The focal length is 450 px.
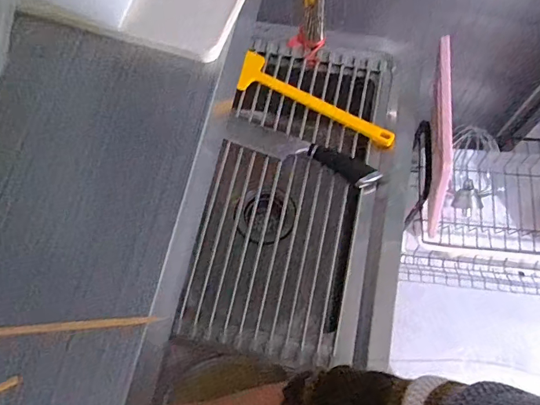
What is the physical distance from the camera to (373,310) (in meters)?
0.573

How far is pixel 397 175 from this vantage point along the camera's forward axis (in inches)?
25.08

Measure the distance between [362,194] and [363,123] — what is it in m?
0.106

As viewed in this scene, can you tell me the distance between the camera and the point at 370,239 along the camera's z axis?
1.965 feet

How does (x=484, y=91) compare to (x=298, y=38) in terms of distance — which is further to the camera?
(x=484, y=91)

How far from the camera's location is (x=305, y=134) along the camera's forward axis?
663 millimetres

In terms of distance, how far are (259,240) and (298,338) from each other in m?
0.137

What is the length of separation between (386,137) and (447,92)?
11.1 cm

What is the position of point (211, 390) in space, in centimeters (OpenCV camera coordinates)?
(-7.2, 23.2, 55.2)

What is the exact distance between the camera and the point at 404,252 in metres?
1.102

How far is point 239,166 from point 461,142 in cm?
52.5

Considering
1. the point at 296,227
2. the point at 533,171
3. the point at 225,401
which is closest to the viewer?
the point at 225,401

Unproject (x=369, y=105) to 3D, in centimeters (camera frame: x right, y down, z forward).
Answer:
(15.2, -14.7, 67.9)

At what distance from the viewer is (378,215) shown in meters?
0.615

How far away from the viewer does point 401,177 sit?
63.9 cm

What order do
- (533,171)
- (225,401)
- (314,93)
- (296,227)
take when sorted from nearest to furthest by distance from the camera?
(225,401), (296,227), (314,93), (533,171)

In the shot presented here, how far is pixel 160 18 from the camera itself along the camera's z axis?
0.221 metres

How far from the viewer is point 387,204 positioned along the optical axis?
2.043 ft

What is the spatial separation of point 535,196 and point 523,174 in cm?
5.1

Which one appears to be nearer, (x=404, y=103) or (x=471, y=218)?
(x=404, y=103)

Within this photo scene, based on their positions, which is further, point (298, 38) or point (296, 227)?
point (298, 38)

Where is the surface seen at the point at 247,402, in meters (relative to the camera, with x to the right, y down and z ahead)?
(-0.028, 0.244, 0.545)

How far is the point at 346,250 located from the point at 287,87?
26.1 cm
